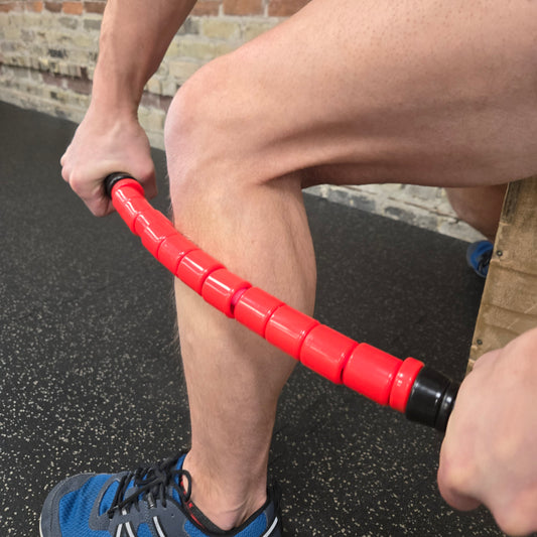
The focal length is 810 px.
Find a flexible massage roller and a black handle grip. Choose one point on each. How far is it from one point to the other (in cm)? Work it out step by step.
Flexible massage roller: pixel (286, 321), depth: about 64.2 cm
Black handle grip: pixel (431, 399), depth: about 57.3 cm
Difference across the image: about 11.3 cm
Depth difference = 64.2 - 57.3 = 6.9 cm
Straight-line distance = sqrt(difference across the image^2 + depth difference^2) = sqrt(11.3^2 + 6.9^2) = 13.2 cm
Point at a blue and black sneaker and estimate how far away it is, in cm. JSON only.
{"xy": [480, 257], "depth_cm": 152.0}
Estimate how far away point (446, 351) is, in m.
1.24
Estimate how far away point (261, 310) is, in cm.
65.9
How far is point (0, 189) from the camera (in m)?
2.01
